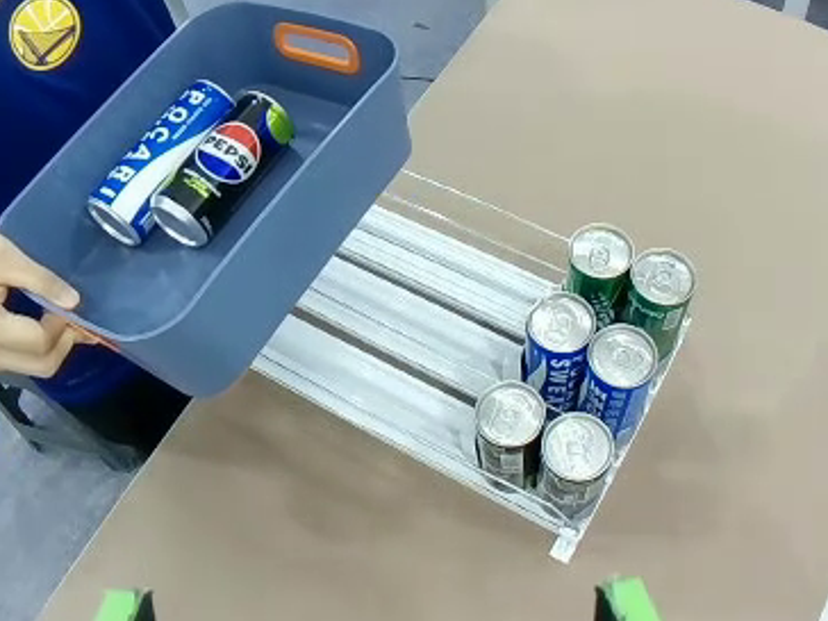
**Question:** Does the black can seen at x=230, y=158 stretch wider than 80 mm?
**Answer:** no

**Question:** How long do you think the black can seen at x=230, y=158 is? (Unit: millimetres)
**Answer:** Along its longest axis, the black can seen at x=230, y=158 measures 124 mm.

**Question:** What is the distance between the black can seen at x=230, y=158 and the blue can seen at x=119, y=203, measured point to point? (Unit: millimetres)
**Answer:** The straight-line distance between the black can seen at x=230, y=158 and the blue can seen at x=119, y=203 is 86 mm.

